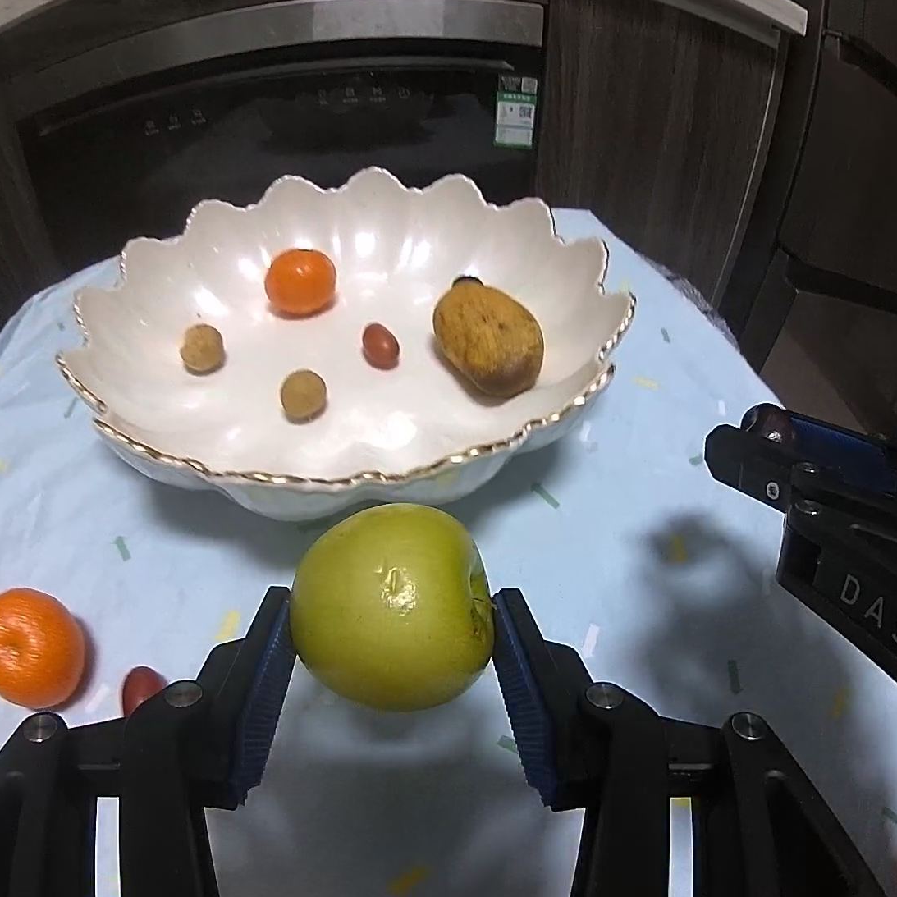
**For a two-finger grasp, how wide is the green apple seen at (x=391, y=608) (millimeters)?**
Around 41 millimeters

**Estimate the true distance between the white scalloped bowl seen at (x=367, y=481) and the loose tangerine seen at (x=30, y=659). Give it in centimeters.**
Around 13.7 centimeters

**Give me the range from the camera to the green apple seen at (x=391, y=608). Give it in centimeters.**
Around 9.0 centimeters

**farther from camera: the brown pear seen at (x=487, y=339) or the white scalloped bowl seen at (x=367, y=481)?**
The brown pear

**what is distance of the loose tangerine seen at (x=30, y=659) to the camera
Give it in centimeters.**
Around 13.6 centimeters

